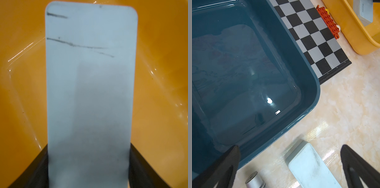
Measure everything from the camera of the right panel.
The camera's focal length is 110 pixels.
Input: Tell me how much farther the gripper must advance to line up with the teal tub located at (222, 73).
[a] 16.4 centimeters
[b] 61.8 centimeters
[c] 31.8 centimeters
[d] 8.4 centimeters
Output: [a]
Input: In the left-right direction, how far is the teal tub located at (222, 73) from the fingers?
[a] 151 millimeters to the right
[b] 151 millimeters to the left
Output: [b]
